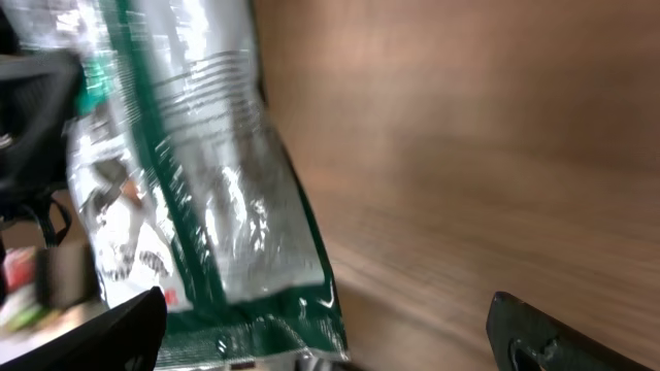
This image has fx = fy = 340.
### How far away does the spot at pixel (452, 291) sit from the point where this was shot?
Looks like 320 millimetres.

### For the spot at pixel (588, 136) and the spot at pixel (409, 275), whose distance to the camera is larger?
It would be the spot at pixel (409, 275).

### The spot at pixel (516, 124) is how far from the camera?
Roughly 280 millimetres from the viewpoint.

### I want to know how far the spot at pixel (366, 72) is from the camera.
Close to 381 millimetres.

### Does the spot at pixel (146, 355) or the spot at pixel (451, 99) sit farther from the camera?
The spot at pixel (451, 99) is further.

